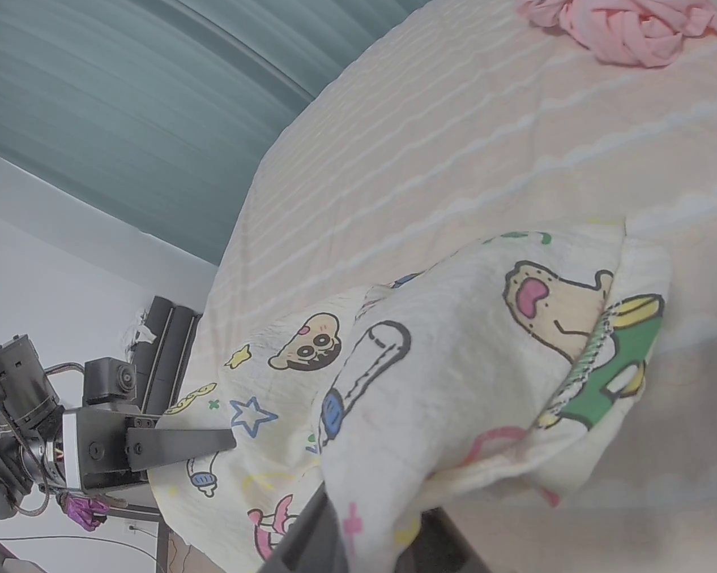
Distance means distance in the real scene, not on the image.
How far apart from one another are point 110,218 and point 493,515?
104.02 inches

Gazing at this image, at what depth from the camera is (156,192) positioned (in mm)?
1707

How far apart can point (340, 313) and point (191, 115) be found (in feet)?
5.63

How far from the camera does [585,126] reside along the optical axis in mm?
193

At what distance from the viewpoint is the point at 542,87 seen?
9.66 inches

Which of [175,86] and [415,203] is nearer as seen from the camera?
[415,203]

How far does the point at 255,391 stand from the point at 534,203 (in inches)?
9.57

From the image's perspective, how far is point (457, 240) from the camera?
0.25 meters

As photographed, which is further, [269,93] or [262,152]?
[262,152]

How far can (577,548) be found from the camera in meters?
0.09

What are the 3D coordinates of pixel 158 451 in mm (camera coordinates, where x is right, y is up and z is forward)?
(-123, -98, 141)

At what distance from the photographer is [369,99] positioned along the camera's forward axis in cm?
61.1

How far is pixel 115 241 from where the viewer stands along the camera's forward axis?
1.79 metres

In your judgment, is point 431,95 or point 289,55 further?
point 289,55

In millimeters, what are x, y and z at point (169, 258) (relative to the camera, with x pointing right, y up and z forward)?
(-1485, 237, 2079)

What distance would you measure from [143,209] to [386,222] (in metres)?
2.20

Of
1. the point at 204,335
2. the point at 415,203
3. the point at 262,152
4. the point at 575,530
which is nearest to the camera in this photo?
the point at 575,530

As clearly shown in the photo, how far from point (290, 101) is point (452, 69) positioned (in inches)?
46.51

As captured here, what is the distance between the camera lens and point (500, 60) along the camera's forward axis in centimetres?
32.1

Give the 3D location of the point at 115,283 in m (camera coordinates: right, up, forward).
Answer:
(-1.768, 0.051, 1.769)

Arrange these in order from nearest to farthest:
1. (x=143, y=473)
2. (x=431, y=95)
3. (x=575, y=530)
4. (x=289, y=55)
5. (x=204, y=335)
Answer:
(x=575, y=530) < (x=143, y=473) < (x=431, y=95) < (x=204, y=335) < (x=289, y=55)

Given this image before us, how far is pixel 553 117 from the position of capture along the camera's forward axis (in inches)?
8.73

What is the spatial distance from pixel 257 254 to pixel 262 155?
115.9 centimetres
